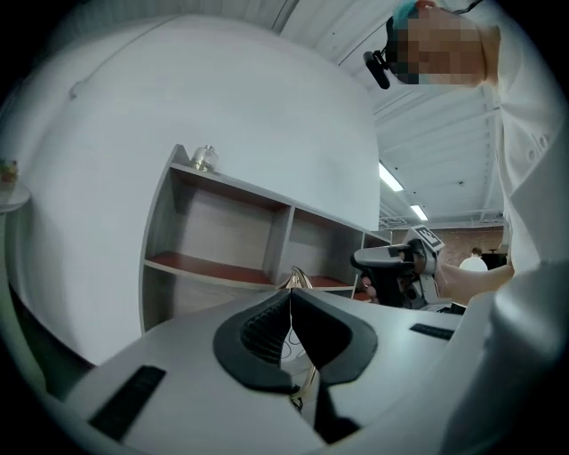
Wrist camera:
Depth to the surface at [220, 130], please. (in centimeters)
~38.3 centimeters
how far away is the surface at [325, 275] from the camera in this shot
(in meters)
~0.540 meters
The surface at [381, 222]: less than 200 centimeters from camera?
No
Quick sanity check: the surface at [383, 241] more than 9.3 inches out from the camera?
Yes
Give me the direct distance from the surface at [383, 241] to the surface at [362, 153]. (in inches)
~22.1 inches
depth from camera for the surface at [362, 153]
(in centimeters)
~71.3 centimeters
